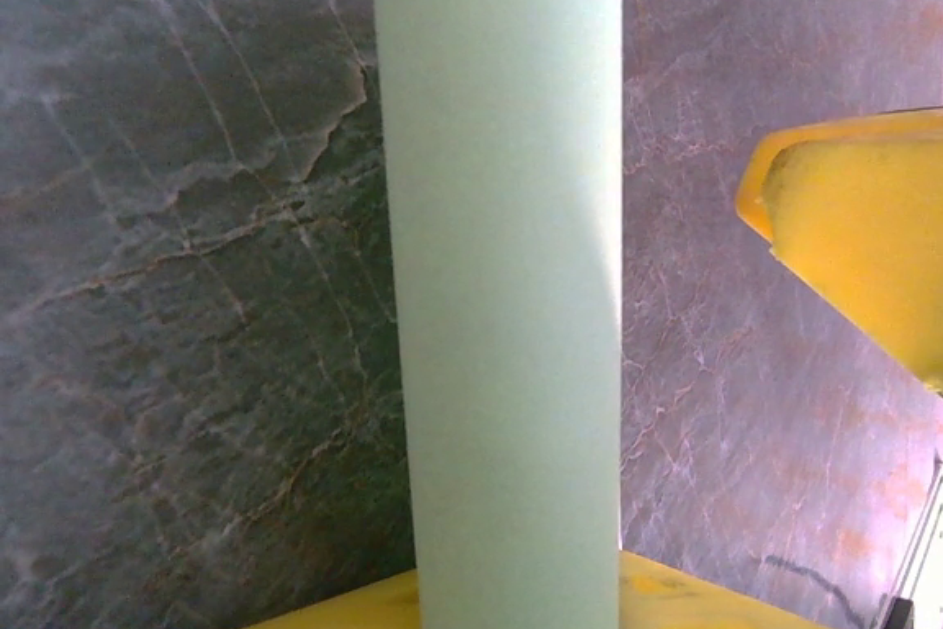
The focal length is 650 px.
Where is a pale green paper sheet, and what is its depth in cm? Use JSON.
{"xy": [500, 43], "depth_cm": 4.1}
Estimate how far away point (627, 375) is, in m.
0.143
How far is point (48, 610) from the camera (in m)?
0.061
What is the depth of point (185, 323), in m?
0.070
